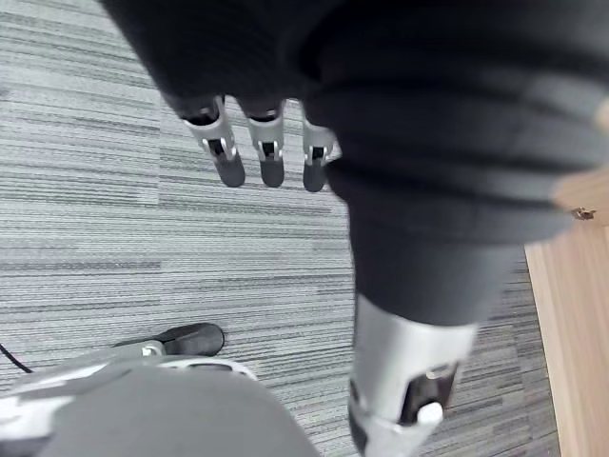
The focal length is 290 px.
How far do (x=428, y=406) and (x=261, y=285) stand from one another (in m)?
0.569

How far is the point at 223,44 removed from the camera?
2.37 inches

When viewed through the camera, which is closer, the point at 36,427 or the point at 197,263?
the point at 36,427

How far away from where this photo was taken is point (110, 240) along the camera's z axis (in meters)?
0.527

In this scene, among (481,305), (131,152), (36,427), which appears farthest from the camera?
(131,152)

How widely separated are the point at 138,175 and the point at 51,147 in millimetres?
149

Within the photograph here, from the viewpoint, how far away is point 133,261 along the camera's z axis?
53.3 cm

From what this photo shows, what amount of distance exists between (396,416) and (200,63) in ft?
0.282

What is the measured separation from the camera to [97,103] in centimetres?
56.3

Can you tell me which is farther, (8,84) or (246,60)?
(8,84)

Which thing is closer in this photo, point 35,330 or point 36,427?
point 36,427

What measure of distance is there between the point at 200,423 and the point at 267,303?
0.494 meters

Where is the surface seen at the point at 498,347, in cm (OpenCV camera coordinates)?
(52.6, 31.4, 80.6)

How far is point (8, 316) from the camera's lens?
0.457m

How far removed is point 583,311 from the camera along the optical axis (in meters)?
0.859

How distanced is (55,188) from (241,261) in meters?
0.351

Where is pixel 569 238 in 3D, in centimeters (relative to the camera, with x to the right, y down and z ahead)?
(80.9, 0.9, 89.3)

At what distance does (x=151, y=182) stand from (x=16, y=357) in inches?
14.21

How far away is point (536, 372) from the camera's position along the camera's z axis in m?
0.838

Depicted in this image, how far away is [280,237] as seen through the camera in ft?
2.089

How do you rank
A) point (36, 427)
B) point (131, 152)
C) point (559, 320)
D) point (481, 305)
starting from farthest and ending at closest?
point (559, 320) → point (131, 152) → point (36, 427) → point (481, 305)

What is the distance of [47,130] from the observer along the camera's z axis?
525 millimetres

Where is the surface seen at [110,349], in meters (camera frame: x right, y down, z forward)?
(-0.349, 0.198, 0.497)
